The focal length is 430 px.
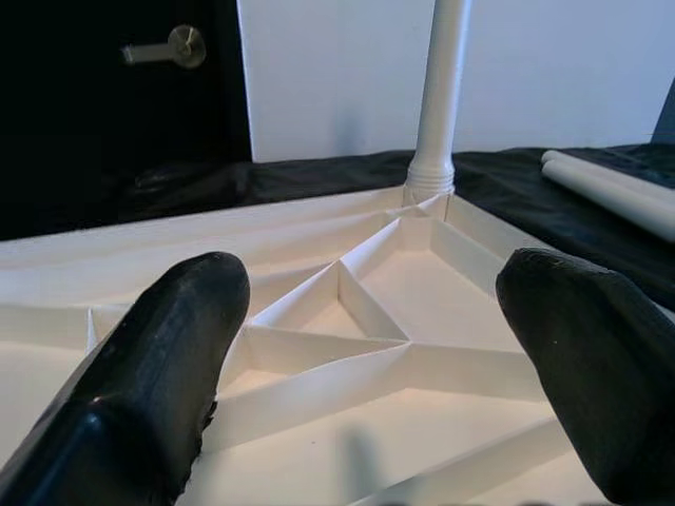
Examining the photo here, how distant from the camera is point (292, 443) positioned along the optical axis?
0.20m

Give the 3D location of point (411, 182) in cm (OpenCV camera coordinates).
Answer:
(7.6, -7.7, 46.5)

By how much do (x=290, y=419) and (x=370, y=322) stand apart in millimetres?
90

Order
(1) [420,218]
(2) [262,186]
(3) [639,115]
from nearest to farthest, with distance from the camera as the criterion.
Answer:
(1) [420,218], (2) [262,186], (3) [639,115]

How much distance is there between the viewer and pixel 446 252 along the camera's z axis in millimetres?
372

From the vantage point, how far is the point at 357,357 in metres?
0.22

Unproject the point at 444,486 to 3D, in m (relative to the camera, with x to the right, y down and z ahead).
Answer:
(0.042, 0.097, 0.176)

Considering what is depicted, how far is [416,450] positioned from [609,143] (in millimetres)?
883

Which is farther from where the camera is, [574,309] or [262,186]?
[262,186]

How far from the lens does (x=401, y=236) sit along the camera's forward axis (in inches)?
15.35

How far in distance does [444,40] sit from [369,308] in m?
0.31

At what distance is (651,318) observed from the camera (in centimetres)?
6.4

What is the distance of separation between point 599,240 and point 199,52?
2.154ft

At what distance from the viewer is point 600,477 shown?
0.07 meters

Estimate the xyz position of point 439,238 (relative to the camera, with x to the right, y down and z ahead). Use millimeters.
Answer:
(86, -13, 382)

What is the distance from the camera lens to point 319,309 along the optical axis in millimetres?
299

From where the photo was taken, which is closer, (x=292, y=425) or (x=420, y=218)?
(x=292, y=425)

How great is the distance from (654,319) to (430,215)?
1.226 feet

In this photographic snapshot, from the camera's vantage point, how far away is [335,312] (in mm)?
300

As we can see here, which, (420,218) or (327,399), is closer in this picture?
(327,399)

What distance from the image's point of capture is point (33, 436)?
0.180 ft

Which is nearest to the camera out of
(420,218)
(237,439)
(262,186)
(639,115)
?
(237,439)
